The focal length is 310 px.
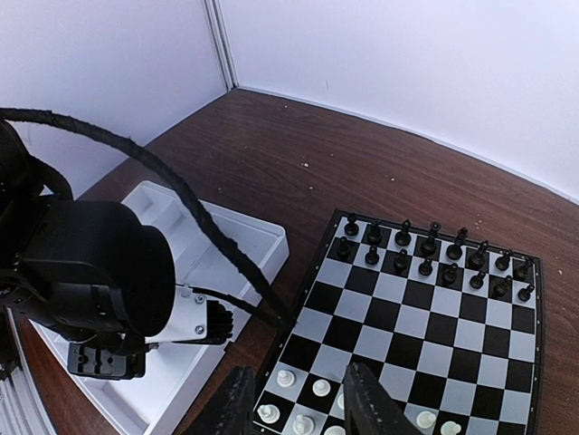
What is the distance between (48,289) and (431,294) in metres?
0.32

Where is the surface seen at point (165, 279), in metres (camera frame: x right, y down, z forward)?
(-0.069, 0.035, 0.153)

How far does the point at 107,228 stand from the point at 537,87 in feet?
1.75

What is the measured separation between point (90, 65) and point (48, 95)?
10.7cm

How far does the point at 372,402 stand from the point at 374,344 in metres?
0.22

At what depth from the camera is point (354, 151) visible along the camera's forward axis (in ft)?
1.63

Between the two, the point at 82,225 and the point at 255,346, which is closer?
the point at 82,225

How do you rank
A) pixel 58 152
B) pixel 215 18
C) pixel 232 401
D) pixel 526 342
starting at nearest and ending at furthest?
pixel 232 401
pixel 526 342
pixel 58 152
pixel 215 18

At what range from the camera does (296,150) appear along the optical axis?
0.52 meters

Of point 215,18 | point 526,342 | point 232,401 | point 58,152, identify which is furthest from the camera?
point 215,18

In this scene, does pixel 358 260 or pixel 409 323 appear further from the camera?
pixel 358 260

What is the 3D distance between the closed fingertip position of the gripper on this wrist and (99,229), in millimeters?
100

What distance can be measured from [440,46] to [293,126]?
12.09 inches

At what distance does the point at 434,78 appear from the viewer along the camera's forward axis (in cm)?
44.7

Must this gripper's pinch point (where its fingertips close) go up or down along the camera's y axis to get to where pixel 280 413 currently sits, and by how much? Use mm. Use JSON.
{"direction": "down", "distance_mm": 121}

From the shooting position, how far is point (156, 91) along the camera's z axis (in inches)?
24.81

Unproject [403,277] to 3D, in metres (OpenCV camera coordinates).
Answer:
(0.118, 0.067, 0.312)

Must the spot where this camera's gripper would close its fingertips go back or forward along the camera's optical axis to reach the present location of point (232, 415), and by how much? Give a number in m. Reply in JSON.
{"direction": "back", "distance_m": 0.026}

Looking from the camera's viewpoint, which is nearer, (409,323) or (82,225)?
(82,225)

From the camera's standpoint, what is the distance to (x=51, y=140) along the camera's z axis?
0.47 m

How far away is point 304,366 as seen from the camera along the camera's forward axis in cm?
26.3

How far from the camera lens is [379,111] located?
1.859ft

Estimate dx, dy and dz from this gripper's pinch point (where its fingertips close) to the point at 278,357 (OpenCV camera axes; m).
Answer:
(-0.017, 0.081, 0.181)

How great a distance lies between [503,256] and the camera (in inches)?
11.23

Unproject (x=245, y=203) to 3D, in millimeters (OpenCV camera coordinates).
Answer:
(-71, -17, 445)

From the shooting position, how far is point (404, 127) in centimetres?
54.8

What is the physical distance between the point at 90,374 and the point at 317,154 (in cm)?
43.9
